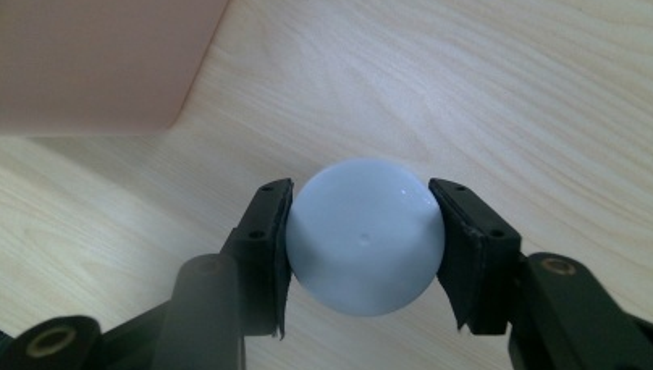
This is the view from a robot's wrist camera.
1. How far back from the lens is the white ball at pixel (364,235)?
Roughly 8.6 cm.
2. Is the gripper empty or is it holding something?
The gripper is holding something between its two fingers.
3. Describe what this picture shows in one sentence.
A black two-fingered gripper holds a smooth, round, pale bluish-white object over a light wood-grain surface, with part of a pinkish object in the top left corner.
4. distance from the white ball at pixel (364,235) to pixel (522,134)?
Roughly 16.0 cm.
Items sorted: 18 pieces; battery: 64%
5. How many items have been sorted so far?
18 pieces have been sorted so far.
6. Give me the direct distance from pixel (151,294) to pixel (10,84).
Roughly 16.2 cm.
